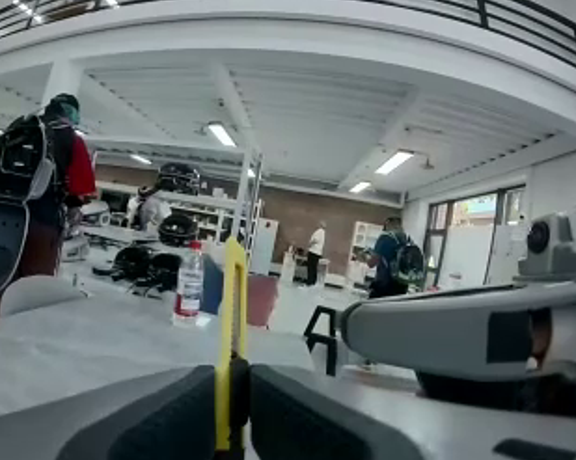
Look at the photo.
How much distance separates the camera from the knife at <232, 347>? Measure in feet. 0.4 ft
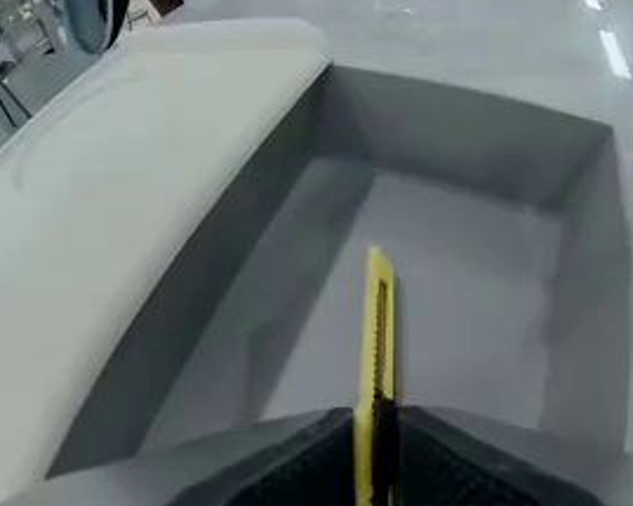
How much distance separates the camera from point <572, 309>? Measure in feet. 0.4 ft
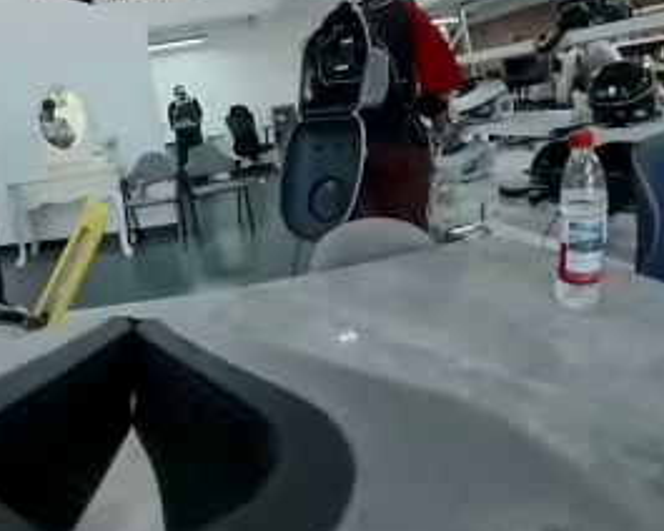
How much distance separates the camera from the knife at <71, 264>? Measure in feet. 0.4 ft
